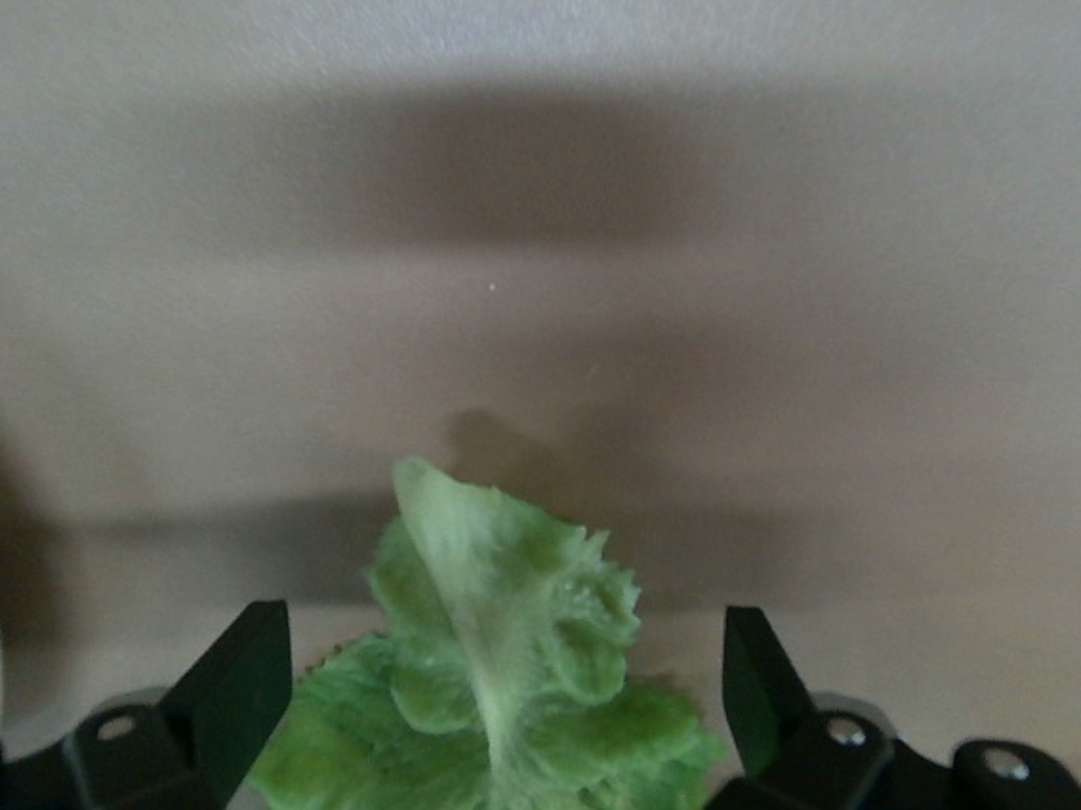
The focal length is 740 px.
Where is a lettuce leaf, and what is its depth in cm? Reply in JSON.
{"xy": [492, 700], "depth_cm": 16.3}
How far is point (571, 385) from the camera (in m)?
0.162
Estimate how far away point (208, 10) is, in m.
0.137
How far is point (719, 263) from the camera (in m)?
0.153
